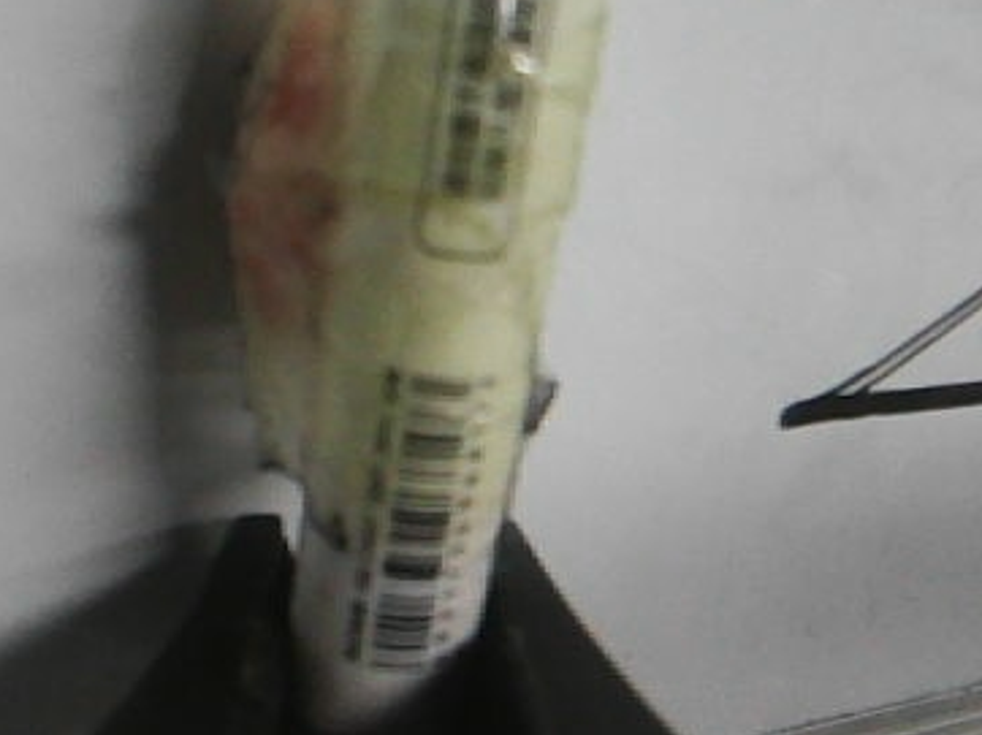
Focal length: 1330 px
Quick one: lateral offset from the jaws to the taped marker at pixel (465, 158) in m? right: 0.005
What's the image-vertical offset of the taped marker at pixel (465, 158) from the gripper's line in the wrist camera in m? up: 0.050
